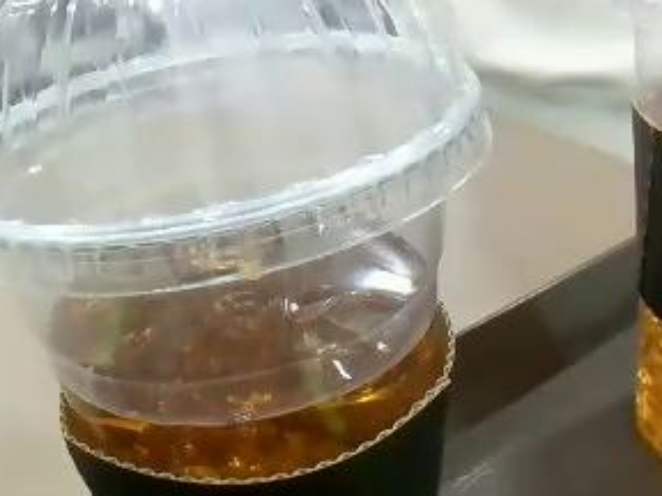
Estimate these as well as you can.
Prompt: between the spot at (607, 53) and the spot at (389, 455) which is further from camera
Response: the spot at (607, 53)

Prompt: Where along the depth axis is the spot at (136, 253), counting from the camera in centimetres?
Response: about 10.5 cm

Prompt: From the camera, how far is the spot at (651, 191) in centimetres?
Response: about 22.3 cm

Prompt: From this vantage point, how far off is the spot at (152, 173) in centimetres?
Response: about 11.1 cm

